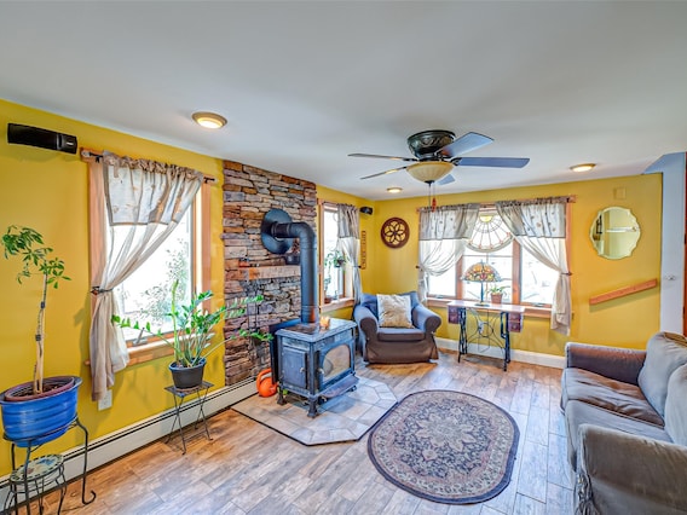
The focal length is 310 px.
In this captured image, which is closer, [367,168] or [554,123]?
[554,123]

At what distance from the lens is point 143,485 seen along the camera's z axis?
2.07m

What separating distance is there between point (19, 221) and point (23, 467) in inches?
57.5

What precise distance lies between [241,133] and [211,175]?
2.62 ft

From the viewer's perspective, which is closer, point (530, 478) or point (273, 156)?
point (530, 478)

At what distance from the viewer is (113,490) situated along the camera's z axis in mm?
2029

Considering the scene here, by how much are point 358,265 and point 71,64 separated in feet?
12.6

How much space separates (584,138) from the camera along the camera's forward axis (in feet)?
8.05

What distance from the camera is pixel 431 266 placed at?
4.91 m

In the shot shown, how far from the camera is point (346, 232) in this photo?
464cm

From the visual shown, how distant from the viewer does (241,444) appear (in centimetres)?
251

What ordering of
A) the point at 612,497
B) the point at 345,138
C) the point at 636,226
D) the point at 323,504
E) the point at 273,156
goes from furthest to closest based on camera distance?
the point at 636,226
the point at 273,156
the point at 345,138
the point at 323,504
the point at 612,497

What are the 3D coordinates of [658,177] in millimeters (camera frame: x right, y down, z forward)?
(3624, -927, 3499)

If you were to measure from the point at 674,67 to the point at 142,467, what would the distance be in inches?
159

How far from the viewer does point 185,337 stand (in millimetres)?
2709

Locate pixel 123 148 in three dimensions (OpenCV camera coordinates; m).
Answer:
(-1.70, -0.85, 2.39)

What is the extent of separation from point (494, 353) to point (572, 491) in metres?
2.62

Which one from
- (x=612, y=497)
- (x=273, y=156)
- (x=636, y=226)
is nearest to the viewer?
(x=612, y=497)

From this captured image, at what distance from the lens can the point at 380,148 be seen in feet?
8.81

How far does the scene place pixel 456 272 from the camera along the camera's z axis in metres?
4.81

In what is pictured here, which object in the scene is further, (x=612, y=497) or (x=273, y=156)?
(x=273, y=156)

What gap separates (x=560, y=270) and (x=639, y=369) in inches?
63.5

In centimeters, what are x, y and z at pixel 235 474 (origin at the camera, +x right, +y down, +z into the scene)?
(-76, 152, 216)
